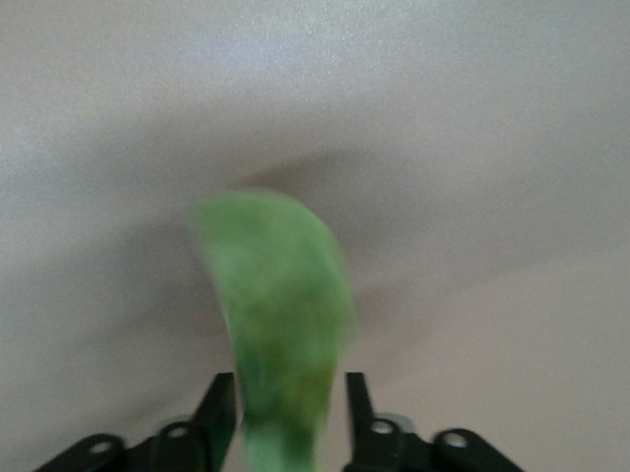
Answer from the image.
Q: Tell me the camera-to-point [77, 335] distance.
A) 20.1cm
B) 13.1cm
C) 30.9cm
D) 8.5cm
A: A
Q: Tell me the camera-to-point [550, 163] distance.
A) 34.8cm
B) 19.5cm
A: B
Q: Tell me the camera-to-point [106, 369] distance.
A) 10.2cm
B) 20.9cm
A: B
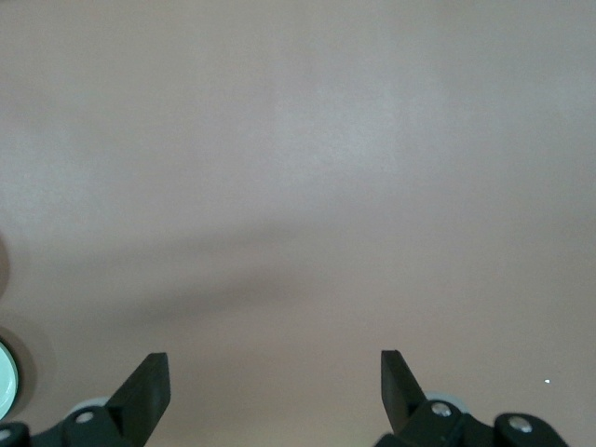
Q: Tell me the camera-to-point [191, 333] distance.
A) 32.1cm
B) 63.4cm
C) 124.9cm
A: B
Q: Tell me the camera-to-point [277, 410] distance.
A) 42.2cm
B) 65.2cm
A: B
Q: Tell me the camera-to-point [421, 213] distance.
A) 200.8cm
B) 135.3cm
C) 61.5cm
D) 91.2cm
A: C
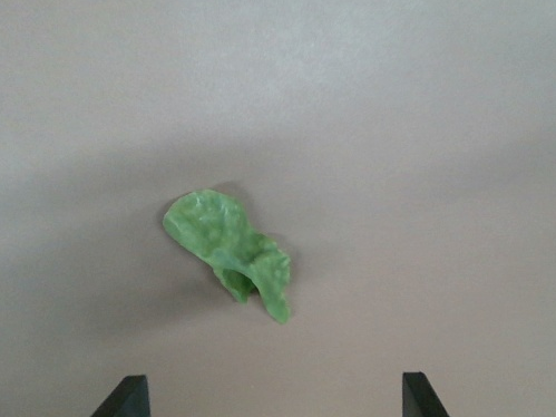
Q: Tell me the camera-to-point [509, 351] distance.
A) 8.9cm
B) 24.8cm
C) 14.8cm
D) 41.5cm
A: D
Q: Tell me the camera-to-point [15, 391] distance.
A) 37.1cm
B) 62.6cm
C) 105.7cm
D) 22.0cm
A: A
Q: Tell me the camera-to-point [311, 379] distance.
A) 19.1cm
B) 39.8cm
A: B
